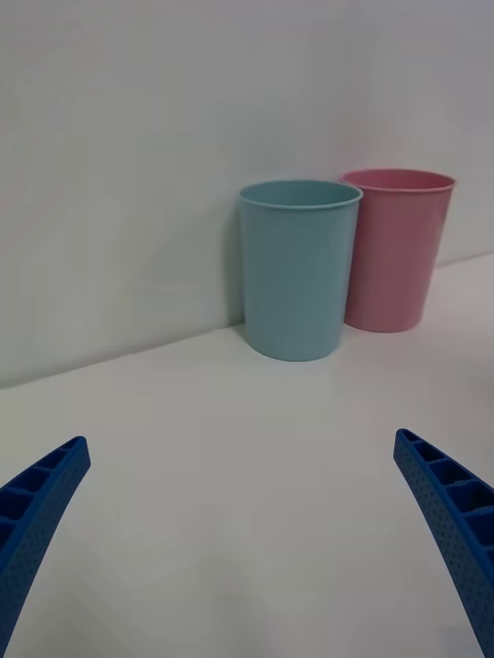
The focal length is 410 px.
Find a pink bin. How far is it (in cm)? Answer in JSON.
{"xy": [398, 224], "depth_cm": 55.3}
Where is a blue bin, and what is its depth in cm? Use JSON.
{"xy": [295, 252], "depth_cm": 50.5}
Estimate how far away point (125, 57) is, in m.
0.450
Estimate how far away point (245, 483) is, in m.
0.402
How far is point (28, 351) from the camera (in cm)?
55.6
